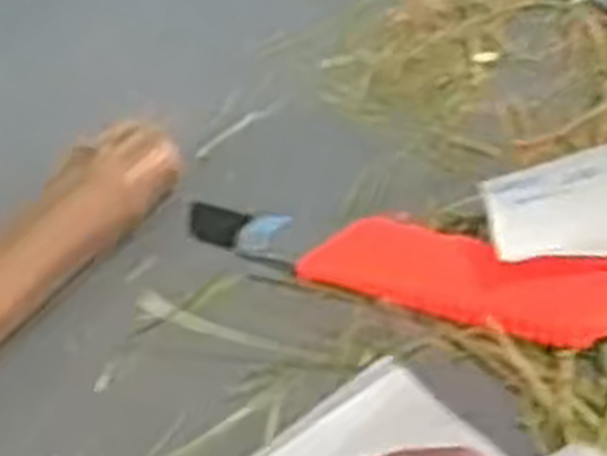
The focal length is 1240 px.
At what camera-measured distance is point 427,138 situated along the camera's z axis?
464mm

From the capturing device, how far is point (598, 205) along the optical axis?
381mm

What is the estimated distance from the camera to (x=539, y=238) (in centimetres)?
37.7

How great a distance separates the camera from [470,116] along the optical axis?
0.466 metres

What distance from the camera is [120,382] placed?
0.408m

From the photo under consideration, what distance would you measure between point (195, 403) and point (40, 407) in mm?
49

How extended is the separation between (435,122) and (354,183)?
40 mm

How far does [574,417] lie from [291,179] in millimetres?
146

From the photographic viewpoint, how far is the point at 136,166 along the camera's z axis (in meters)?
0.436

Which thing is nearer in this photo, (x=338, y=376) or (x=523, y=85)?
(x=338, y=376)

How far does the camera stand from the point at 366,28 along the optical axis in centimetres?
50.6

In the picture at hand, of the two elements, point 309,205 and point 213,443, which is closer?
point 213,443

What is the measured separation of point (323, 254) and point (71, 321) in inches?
3.40

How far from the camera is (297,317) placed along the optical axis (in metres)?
0.415

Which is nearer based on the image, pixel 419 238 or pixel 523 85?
pixel 419 238

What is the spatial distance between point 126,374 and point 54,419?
26 mm

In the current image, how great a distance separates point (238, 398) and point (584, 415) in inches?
4.28

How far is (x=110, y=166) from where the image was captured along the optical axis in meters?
0.431

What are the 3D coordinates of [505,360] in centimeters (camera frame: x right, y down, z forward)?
(6.3, 4.1, 38.4)

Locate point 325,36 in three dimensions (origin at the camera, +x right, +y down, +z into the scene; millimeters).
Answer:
(9, -78, 506)

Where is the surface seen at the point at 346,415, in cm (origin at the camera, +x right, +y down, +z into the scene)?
(1.4, 5.9, 38.9)
